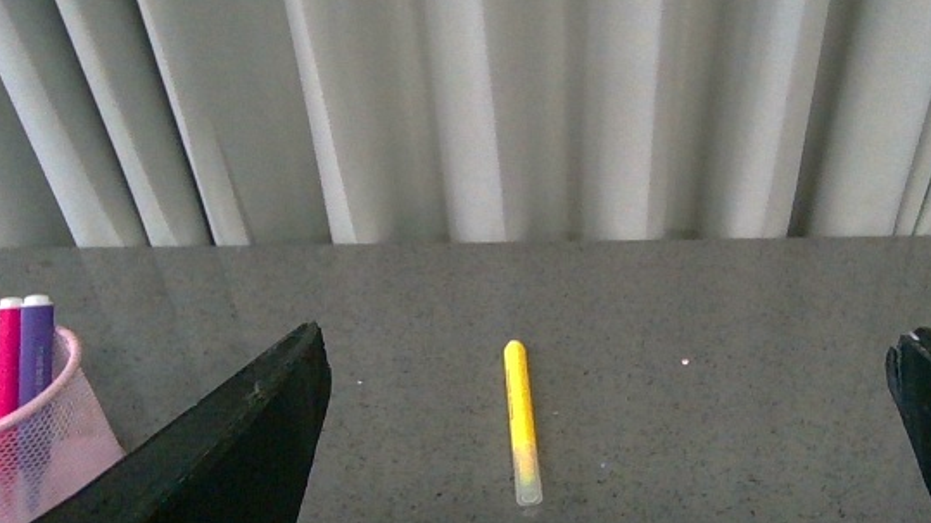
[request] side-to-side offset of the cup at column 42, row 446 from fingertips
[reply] 27.3 centimetres left.
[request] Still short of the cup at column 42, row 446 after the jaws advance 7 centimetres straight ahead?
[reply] Yes.
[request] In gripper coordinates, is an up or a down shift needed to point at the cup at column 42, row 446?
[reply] Down.
